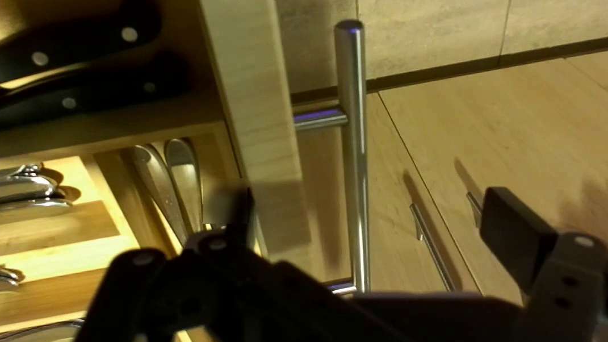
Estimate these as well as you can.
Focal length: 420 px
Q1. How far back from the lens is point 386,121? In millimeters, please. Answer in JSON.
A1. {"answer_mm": 821}

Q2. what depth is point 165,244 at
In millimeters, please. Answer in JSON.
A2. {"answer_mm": 224}

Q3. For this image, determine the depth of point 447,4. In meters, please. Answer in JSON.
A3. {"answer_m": 0.897}

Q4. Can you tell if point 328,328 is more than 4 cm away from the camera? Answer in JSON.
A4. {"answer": true}

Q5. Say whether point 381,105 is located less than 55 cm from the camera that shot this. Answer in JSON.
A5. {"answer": false}

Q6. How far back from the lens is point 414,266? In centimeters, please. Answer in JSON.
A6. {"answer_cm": 58.6}

